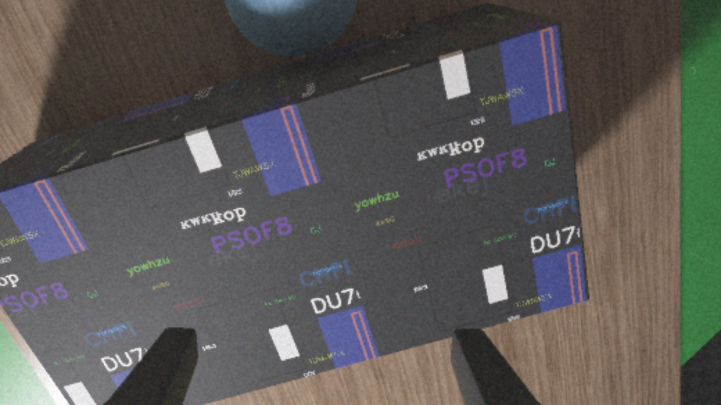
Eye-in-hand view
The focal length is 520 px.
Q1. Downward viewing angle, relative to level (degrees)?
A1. 64 degrees

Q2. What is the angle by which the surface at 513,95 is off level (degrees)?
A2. 0 degrees

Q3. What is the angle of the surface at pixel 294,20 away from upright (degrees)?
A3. 68 degrees

